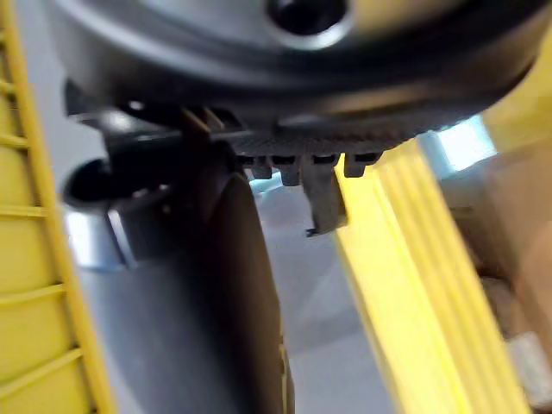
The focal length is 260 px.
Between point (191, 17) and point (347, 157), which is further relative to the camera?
point (347, 157)

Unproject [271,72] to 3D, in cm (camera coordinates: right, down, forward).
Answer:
(-0.2, -2.7, 5.0)

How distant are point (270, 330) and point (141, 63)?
0.225 ft

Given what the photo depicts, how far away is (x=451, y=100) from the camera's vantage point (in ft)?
0.18

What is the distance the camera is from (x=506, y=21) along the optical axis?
43mm

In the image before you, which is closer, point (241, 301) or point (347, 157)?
point (241, 301)

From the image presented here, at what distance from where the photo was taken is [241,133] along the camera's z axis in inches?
2.41

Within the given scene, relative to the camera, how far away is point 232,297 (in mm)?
60

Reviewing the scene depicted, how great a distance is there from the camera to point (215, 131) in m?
0.06

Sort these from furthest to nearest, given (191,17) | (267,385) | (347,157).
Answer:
(347,157)
(267,385)
(191,17)

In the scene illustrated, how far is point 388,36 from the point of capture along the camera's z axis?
0.05m

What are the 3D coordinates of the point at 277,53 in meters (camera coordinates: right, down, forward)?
(-0.001, -0.030, 0.049)

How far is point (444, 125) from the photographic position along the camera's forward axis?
0.199 ft

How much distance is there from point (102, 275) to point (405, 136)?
7.6 cm

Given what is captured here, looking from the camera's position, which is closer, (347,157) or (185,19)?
(185,19)

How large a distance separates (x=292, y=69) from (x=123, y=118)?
0.04 metres

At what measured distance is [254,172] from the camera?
10.8 centimetres

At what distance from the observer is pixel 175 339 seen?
2.15 inches

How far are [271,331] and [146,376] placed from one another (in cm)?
3.1

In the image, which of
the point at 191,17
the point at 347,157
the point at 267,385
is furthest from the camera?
the point at 347,157

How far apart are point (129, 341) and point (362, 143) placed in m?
0.07

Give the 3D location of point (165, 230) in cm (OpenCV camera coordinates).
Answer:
(-2.2, 0.4, 4.9)

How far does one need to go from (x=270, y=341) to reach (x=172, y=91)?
6.5cm
